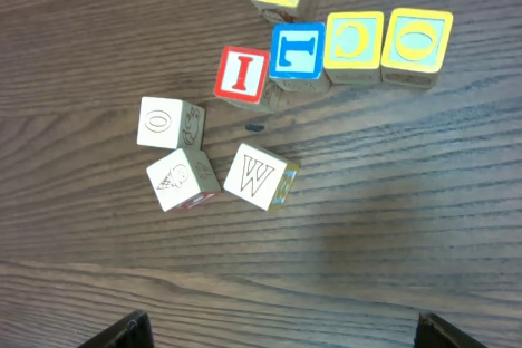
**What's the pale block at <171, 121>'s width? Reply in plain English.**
4 cm

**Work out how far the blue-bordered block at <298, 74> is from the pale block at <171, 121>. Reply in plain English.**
Estimated: 8 cm.

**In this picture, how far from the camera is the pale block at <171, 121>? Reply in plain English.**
I'd say 22 cm.

